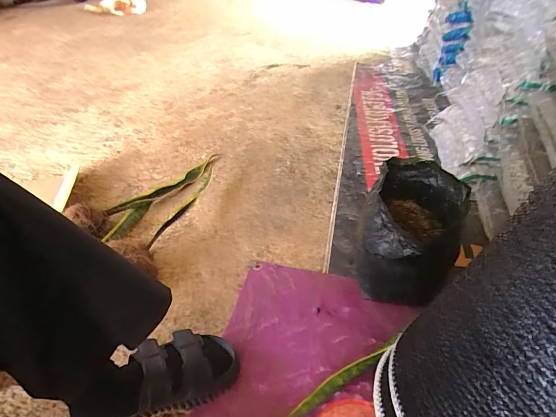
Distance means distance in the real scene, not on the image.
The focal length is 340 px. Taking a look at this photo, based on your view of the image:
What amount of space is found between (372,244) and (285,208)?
0.308m

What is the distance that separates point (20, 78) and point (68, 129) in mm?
736

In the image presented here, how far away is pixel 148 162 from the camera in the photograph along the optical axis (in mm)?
1015

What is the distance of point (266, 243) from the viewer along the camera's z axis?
0.755m

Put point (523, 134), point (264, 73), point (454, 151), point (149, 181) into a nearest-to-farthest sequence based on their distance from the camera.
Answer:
point (523, 134)
point (454, 151)
point (149, 181)
point (264, 73)

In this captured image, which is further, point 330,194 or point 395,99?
point 395,99

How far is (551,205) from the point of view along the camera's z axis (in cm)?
27.7

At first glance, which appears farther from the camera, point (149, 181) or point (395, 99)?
point (395, 99)

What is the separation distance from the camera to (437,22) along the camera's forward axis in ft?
3.875

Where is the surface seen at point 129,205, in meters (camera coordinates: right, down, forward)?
(-0.349, -0.006, 0.800)

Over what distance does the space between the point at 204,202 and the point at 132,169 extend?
27.2 cm

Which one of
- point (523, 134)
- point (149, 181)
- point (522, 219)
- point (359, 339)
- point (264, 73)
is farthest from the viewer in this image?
point (264, 73)

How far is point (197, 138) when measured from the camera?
1.120 meters

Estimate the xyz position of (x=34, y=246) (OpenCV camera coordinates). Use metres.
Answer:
(-0.207, 0.032, 0.289)

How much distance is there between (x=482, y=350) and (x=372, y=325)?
30.8cm

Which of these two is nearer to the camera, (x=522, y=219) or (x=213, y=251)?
(x=522, y=219)

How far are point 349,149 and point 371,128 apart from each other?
0.137 m

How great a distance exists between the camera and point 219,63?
163.3cm

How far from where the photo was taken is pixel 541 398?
0.257m

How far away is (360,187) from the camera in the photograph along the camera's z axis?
2.878 ft

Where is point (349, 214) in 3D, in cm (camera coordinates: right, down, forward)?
(17.2, 1.5, 81.0)

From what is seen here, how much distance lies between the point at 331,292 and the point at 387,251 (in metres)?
0.154

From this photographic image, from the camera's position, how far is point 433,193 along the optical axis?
64.7 cm
